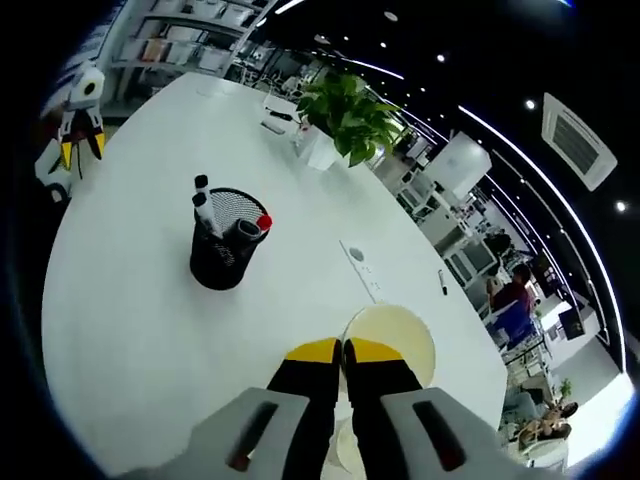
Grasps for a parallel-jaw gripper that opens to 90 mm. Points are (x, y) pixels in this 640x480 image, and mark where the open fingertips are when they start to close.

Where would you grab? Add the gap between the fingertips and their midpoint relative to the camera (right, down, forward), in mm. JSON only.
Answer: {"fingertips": [[174, 215], [228, 213]], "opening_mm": 59, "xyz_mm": [-131, -30, 175]}

